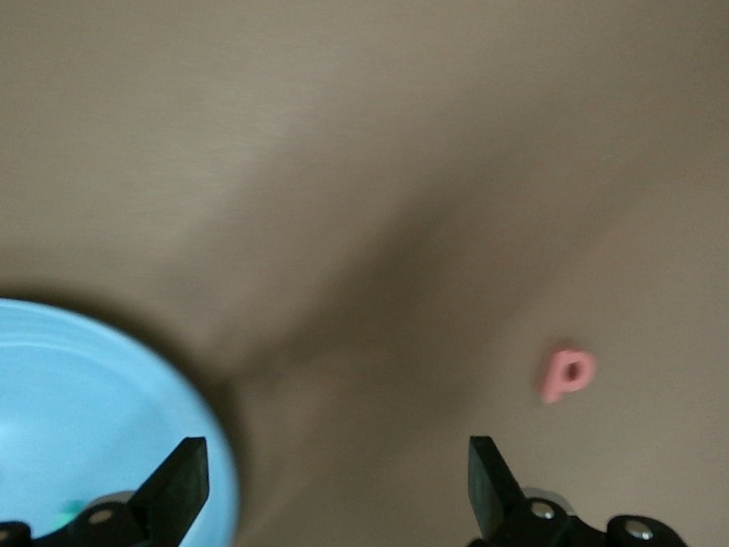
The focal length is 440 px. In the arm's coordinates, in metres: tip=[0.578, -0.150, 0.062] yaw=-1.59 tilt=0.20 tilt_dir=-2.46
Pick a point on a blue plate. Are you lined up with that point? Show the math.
Blue plate: at (80, 399)
Spot straight below the gripper: (330, 367)
Gap right in the picture ≈ -0.121 m
Gap up in the picture ≈ -0.003 m
Picture right, in the arm's axes = (cos(yaw), sin(yaw)) = (cos(-1.59), sin(-1.59)) = (-0.019, -1.000)
Picture up, in the arm's axes = (-sin(yaw), cos(yaw)) = (1.000, -0.019)
Move = gap right · picture right + gap up · picture up = -0.121 · (-0.019, -1.000) + (-0.003) · (1.000, -0.019) = (-0.001, 0.121) m
Goal = tip + move = (0.578, -0.150) + (-0.001, 0.121) = (0.577, -0.029) m
Length of the move = √((-0.001)² + 0.121²) = 0.121 m
Lined up (within 0.02 m)? 0.121 ≥ 0.02, so no
